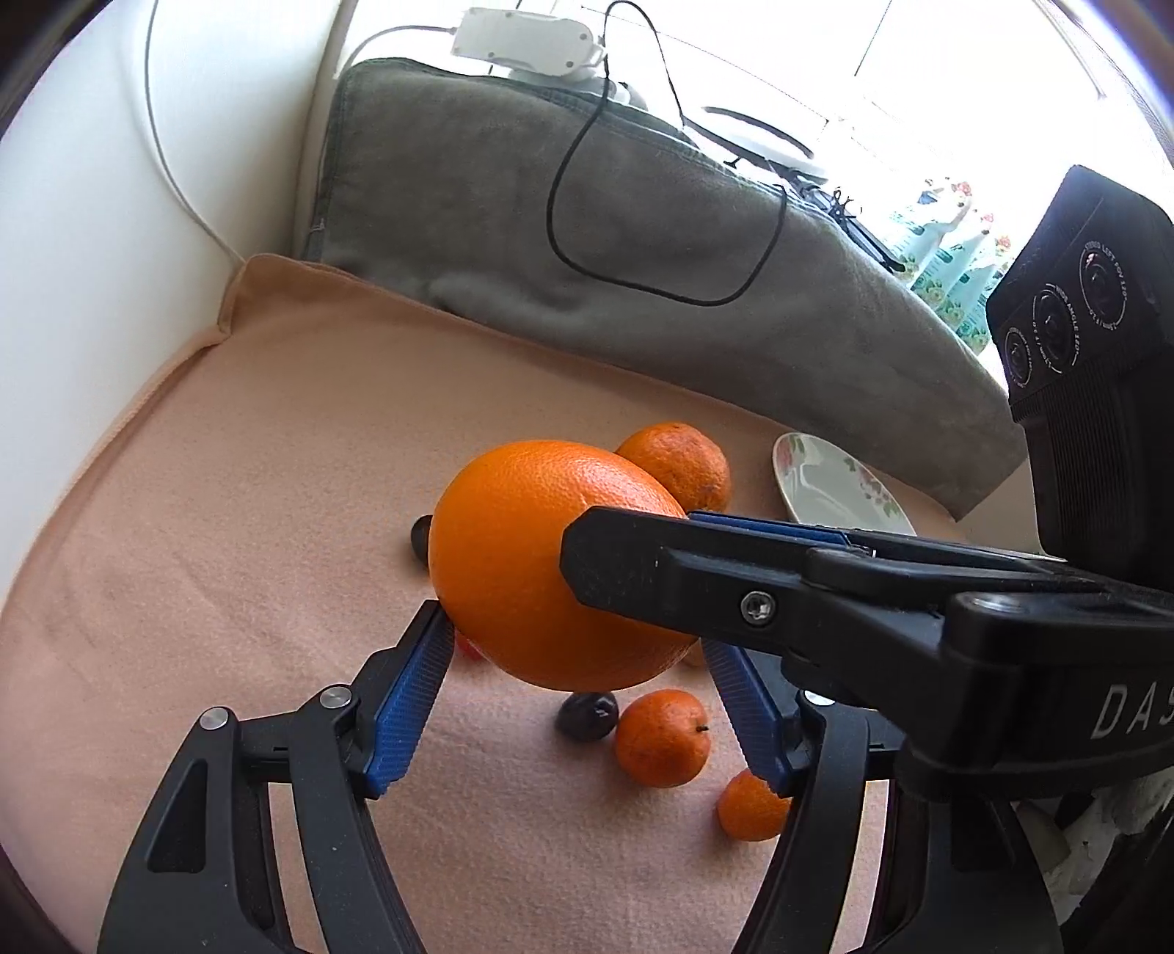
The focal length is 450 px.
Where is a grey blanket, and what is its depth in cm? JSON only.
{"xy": [438, 166], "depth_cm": 24.4}
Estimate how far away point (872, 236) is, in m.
0.32
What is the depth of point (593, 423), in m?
0.30
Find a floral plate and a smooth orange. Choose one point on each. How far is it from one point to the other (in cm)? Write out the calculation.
Floral plate: at (825, 485), depth ≈ 35.1 cm
Smooth orange: at (503, 514), depth ≈ 9.4 cm
Offset across the image ≈ 23.1 cm
Depth offset = 35.1 − 9.4 = 25.7 cm
Straight-line distance = √(offset across the image² + depth offset²) = √(23.1² + 25.7²) = 34.6 cm
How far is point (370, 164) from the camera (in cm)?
23.7
